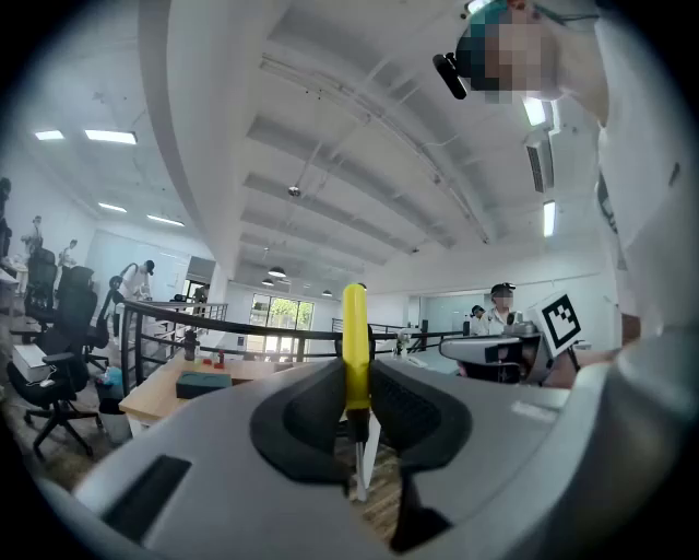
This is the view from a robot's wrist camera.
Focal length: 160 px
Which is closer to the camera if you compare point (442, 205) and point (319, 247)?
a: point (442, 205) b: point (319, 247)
a
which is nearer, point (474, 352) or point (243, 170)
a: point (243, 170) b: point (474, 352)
b
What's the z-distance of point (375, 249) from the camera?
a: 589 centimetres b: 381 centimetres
a
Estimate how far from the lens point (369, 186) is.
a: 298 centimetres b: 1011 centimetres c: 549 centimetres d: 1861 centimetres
a
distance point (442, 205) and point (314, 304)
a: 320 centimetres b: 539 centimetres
b
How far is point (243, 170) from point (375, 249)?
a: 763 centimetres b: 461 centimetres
b
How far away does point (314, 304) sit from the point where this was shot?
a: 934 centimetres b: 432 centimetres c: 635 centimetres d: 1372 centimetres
c
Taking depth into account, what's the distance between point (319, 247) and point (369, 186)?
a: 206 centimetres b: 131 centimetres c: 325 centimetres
c
